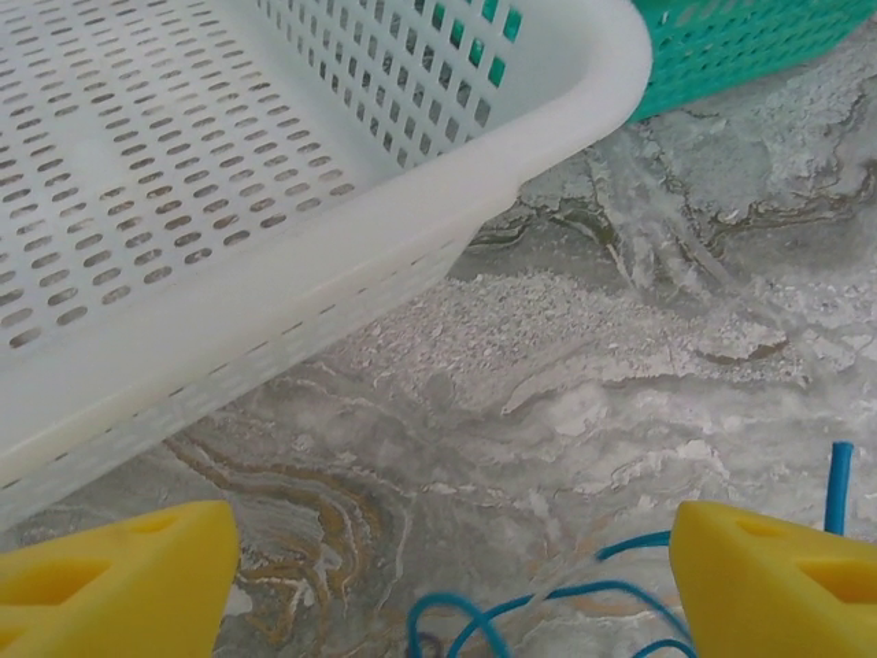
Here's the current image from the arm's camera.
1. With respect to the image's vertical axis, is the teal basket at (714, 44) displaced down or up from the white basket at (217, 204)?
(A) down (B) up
(B) up
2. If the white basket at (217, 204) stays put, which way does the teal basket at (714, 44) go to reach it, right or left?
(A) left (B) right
(A) left
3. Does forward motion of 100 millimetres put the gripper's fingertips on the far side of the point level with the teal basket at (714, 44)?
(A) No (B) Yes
(A) No
